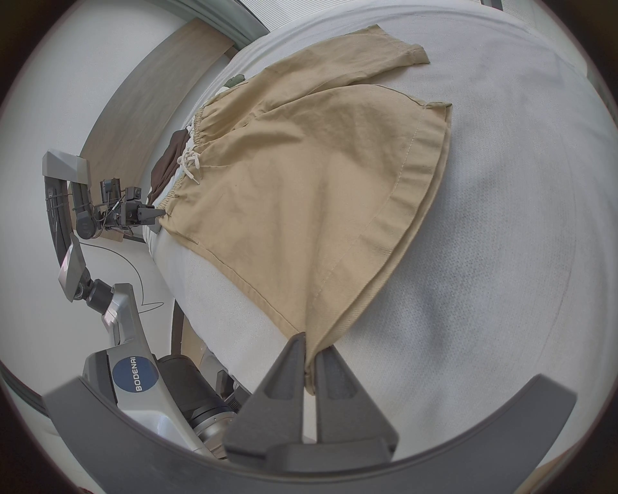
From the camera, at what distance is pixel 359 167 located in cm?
12.0

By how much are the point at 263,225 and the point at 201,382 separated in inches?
14.51

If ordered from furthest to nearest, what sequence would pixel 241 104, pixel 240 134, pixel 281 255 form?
pixel 241 104 > pixel 240 134 > pixel 281 255

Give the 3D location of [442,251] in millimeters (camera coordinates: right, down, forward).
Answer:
(88, 3, 92)

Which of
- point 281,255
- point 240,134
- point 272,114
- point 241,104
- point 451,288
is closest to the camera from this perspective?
point 451,288

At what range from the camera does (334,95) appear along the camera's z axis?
125mm

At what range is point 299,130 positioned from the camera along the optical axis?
165 mm

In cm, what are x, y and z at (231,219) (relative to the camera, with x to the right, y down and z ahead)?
(-10.0, -3.7, 20.2)

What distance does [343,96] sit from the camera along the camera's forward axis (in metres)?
0.119

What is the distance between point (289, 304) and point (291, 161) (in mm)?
143

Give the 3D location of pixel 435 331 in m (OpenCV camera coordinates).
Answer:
(0.082, 0.054, 0.085)

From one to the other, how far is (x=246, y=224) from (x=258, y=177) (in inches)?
2.34

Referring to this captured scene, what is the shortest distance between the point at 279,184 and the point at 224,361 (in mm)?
236

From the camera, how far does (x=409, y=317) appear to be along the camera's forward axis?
0.314 feet

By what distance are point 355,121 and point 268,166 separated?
0.361 feet

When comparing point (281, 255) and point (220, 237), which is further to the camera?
point (220, 237)

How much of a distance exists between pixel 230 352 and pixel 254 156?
0.259 m

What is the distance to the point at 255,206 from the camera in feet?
0.603

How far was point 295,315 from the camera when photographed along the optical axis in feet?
0.429

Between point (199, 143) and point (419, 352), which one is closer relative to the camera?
point (419, 352)

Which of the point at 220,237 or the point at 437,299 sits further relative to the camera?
the point at 220,237

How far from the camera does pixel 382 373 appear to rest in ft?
0.316

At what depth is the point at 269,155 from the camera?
0.186 meters
